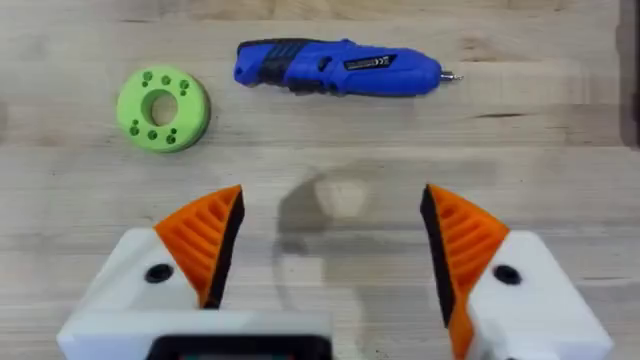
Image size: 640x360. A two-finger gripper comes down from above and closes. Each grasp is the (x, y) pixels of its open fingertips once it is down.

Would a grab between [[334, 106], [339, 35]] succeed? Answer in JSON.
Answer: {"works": true}

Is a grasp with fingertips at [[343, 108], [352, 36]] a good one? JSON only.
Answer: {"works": true}

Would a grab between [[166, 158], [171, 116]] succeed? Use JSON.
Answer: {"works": true}

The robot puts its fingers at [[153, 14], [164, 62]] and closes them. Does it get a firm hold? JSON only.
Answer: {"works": false, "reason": "misses"}

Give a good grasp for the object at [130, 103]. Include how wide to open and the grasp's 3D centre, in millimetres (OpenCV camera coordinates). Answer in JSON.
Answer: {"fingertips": [[168, 109], [190, 66]], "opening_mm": 52, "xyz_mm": [-154, -92, 388]}

